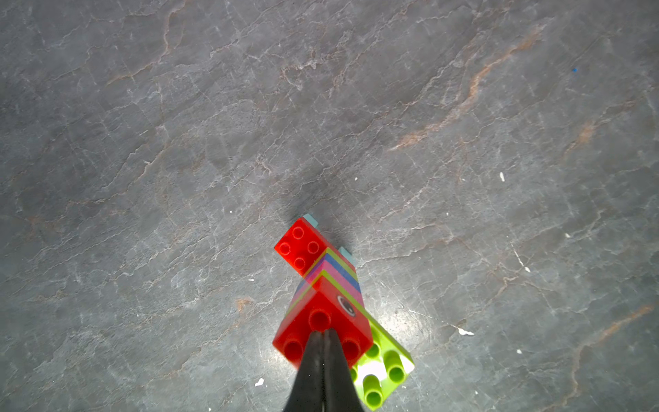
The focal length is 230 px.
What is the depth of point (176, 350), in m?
0.255
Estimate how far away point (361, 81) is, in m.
0.235
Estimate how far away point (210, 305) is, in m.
0.251
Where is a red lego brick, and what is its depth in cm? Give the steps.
Location: (303, 243)
Edges: (298, 273), (328, 242)
Size in the image = √((328 - 298)² + (273 - 242)²) = 43 px
Actual size ≈ 3.3 cm
Distance from the camera = focal length × actual size / size in the image = 230 × 3.3 / 43 = 17.7 cm
